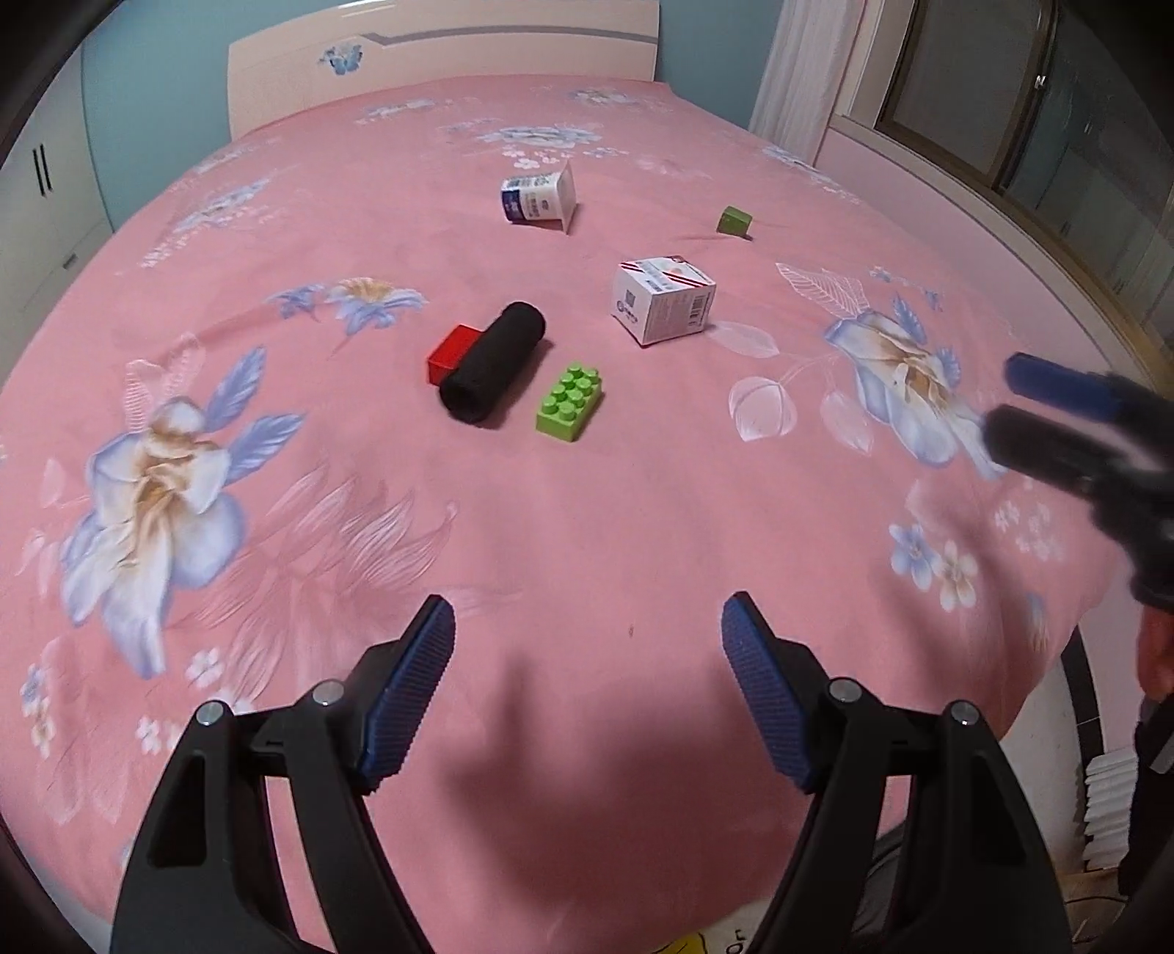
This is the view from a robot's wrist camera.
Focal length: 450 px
1. Is the green brick at (569, 402) too wide for the fingers, given they open to 1 cm?
a) No b) Yes
b
2. Relative to the small green cube at (736, 220), which way is the red block at (453, 352) in the photo: right or left?
a) left b) right
a
3. Toward the red block at (453, 352): must the white printed box at (665, 299) shift left or right in the frame?
a) left b) right
a
4. In this wrist-camera image, is the small green cube at (736, 220) farther from the camera than the black roll or closer to it?
a) farther b) closer
a
